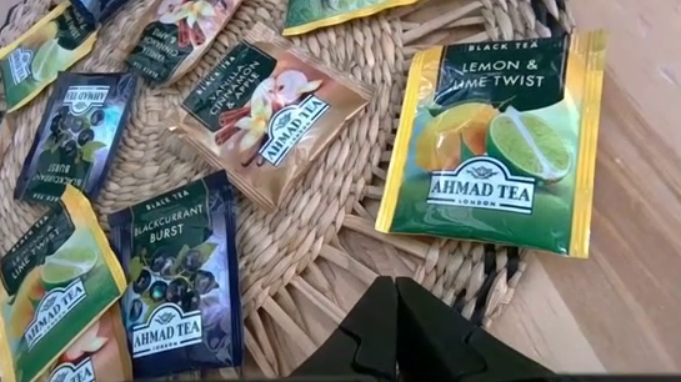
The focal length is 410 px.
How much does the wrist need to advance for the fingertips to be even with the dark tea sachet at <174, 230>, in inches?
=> About 2.3in along the axis.
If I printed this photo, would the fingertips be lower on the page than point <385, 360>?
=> No.
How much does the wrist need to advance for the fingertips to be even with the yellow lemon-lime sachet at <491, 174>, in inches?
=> About 1.2in along the axis.
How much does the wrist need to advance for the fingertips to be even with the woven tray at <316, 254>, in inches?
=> About 1.5in along the axis.
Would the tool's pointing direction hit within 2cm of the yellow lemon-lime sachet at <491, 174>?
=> no
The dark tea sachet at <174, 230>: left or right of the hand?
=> My answer: left.
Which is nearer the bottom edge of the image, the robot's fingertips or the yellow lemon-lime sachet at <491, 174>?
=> The robot's fingertips are closer to the bottom edge than the yellow lemon-lime sachet at <491, 174>.
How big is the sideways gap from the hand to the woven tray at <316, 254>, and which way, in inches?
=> Something like 1.0in to the left.
